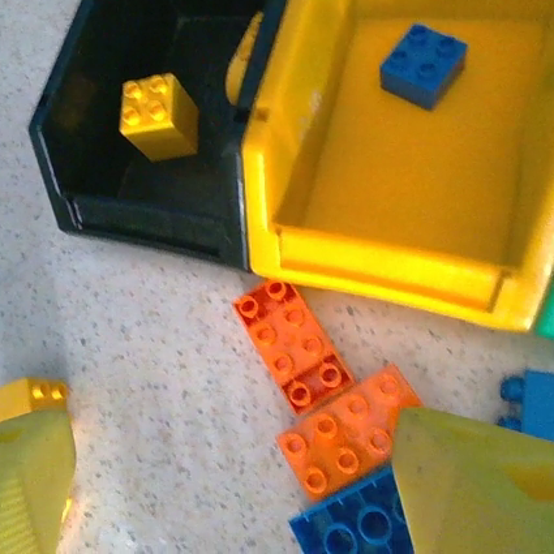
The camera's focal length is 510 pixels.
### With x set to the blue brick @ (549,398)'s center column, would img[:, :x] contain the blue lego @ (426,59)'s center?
yes

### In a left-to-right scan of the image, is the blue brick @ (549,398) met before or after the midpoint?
after

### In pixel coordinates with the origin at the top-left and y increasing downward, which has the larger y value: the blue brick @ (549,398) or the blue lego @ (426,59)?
the blue brick

